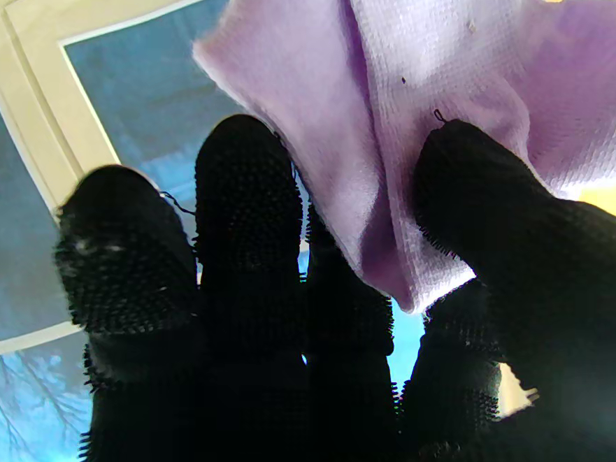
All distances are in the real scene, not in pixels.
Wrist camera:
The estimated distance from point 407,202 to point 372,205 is 0.009 metres.
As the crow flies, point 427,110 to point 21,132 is 0.353 metres.
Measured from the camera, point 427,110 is 0.090 metres away.
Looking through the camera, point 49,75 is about 0.316 metres away.
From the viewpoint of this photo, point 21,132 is 0.328 metres away.
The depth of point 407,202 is 0.089 metres.
